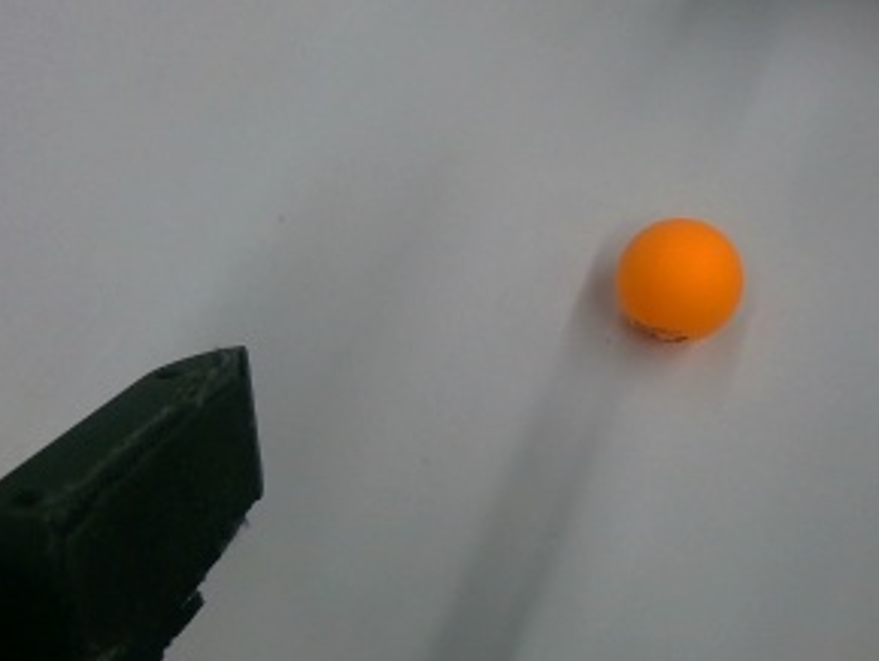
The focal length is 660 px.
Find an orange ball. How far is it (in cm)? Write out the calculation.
Location: (680, 277)
Endpoints: (616, 280), (741, 280)
Size in pixels = 741 − 616 = 125 px
Real size ≈ 3.8 cm
Depth = focal length × real size / size in pixels = 660 × 3.8 / 125 = 20.1 cm
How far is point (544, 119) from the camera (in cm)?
26.7
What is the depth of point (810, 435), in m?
0.22
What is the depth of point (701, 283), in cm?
19.9
